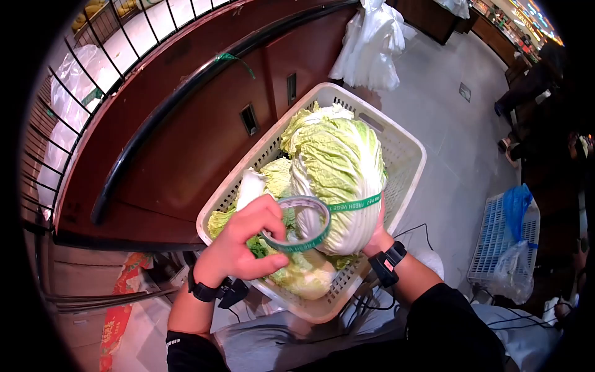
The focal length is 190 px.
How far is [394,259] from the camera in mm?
327

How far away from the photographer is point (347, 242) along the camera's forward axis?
10.17 inches

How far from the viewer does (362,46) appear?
47.5cm

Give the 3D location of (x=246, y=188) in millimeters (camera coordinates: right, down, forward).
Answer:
(-174, 1, 488)

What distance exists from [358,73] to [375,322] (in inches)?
31.08

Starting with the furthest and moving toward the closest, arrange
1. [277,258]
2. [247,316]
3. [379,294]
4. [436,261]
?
[247,316], [379,294], [436,261], [277,258]

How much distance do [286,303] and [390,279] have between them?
242 mm

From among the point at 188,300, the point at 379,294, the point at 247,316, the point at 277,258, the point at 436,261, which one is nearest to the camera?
the point at 277,258

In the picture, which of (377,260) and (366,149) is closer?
(366,149)

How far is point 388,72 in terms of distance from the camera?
0.56 meters

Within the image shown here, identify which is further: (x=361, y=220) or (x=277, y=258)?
(x=361, y=220)

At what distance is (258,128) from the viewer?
0.46 metres

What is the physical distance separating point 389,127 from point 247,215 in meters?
0.52

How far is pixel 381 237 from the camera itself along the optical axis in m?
0.35

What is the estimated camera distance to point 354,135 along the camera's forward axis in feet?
0.82

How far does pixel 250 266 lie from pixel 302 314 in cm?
28.1

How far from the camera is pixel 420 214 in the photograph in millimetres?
851

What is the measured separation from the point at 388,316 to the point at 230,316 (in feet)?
2.19

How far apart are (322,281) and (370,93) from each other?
1.05 metres

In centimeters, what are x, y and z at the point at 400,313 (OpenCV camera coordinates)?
(21.5, 30.3, 35.0)

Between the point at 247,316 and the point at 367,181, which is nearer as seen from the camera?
the point at 367,181

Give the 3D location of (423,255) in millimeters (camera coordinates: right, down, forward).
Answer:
(273, 166, 385)

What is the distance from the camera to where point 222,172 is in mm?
454
